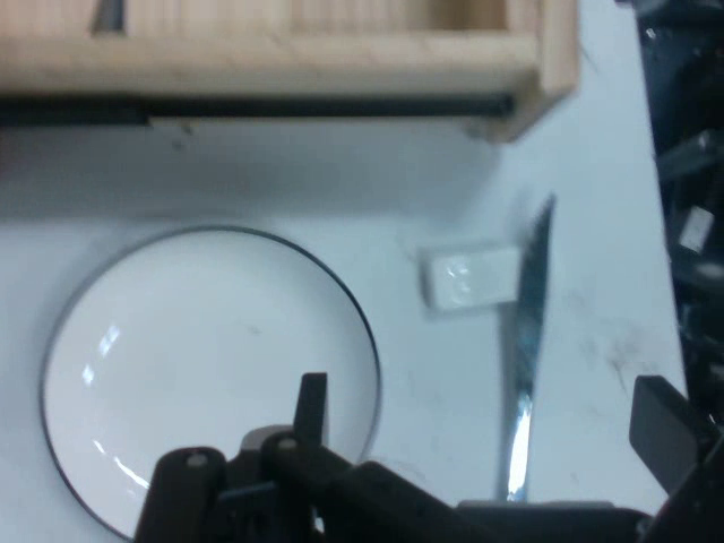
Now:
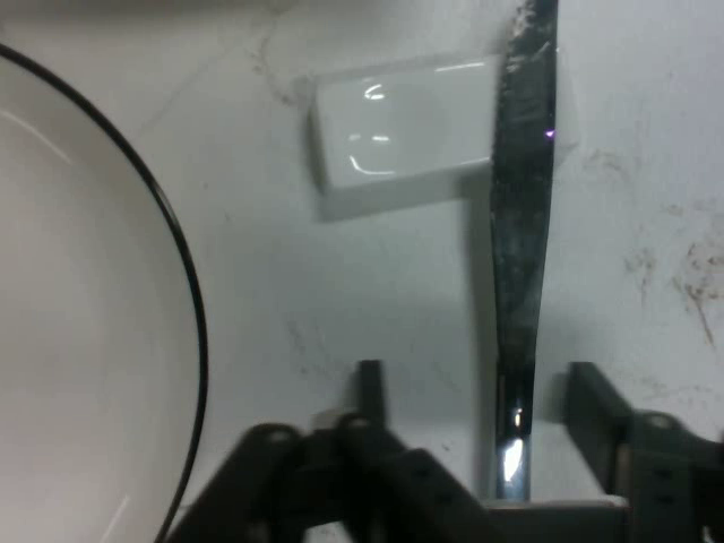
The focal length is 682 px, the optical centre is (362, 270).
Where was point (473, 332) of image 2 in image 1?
[503, 380]
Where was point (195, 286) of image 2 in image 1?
[376, 357]
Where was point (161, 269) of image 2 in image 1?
[353, 345]
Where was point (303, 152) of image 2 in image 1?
[419, 285]
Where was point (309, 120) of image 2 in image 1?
[422, 269]
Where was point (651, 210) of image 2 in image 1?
[595, 322]
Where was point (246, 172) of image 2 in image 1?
[390, 295]
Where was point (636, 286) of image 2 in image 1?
[586, 360]
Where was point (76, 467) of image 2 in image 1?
hidden
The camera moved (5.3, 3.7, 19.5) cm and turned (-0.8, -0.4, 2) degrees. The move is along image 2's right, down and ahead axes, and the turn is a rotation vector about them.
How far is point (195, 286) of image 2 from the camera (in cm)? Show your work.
Match in image 1: (376, 357)
Lens distortion: small
Corrected for the turn = (376, 357) rotated by (0.8, 0.4, -2) degrees = (384, 347)
Shift in x = 384 - 195 = 189 px
Pixels from centre = 384 - 362 = 22 px
Depth = (focal length · move right - pixels from centre · move ahead) / shift = (682 · 5.3 - 22 · 19.5) / 189 = (3614.6 - 429) / 189 = 3185.6 / 189 = 16.9 cm
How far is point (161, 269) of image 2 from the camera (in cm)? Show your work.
Match in image 1: (353, 345)
Lens distortion: small
Corrected for the turn = (353, 345) rotated by (0.8, 0.4, -2) degrees = (360, 336)
Shift in x = 360 - 161 = 199 px
Pixels from centre = 360 - 362 = -2 px
Depth = (focal length · move right - pixels from centre · move ahead) / shift = (682 · 5.3 - (-2) · 19.5) / 199 = (3614.6 - (-39)) / 199 = 3653.6 / 199 = 18.4 cm
